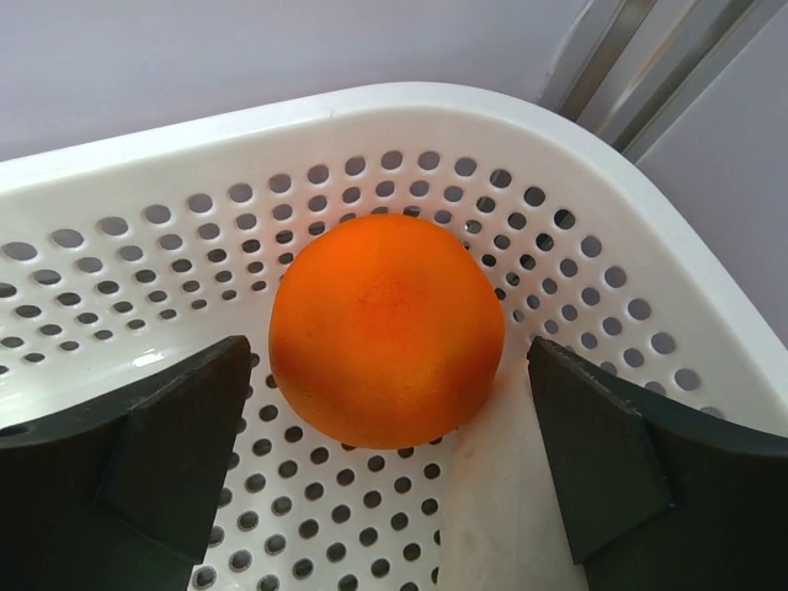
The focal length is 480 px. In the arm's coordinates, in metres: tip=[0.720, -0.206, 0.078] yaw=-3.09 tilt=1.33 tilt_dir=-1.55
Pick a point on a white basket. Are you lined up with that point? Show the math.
White basket: at (149, 243)
Spot straight below the gripper: (386, 353)
Offset right in the picture ≈ -0.072 m
Offset up in the picture ≈ 0.026 m
Picture right, in the arm's axes = (cos(yaw), sin(yaw)) = (cos(-3.09), sin(-3.09)) = (-0.999, -0.052)
Picture up, in the arm's axes = (-sin(yaw), cos(yaw)) = (0.052, -0.999)
Move = offset right * picture right + offset up * picture up = -0.072 * (-0.999, -0.052) + 0.026 * (0.052, -0.999) = (0.073, -0.022) m
New position = tip + move = (0.720, -0.206) + (0.073, -0.022) = (0.793, -0.228) m
Distance to move = sqrt(0.073^2 + (-0.022)^2) = 0.076 m
Lined up (within 0.02 m)? 0.076 >= 0.02, so no
